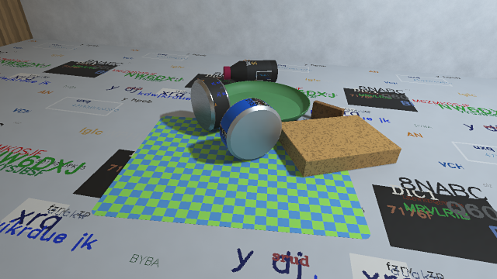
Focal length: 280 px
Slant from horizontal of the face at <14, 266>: 0°
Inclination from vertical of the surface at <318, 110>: 0°
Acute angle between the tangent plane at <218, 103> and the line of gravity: 24°
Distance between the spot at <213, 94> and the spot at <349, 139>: 8 inches
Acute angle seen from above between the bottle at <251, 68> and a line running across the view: 13°
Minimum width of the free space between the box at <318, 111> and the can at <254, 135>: 5 inches
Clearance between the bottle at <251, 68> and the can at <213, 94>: 6 inches
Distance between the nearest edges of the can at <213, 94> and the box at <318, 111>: 6 inches
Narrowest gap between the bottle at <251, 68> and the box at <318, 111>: 7 inches
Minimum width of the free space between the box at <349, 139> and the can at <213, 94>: 3 inches
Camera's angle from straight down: 59°
